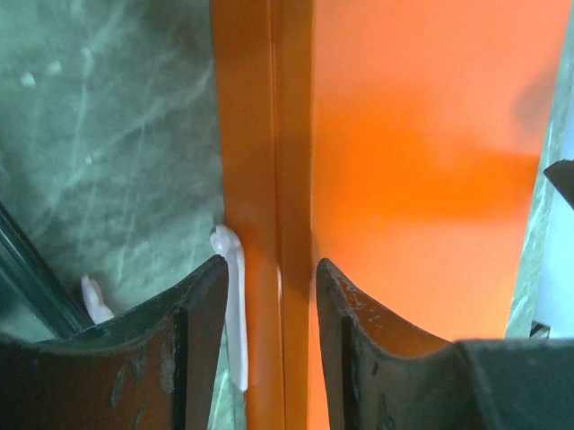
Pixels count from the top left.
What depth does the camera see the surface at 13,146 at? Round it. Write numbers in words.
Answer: fifteen centimetres
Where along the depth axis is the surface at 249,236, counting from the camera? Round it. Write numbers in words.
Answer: nineteen centimetres
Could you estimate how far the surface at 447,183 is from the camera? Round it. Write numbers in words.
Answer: nineteen centimetres
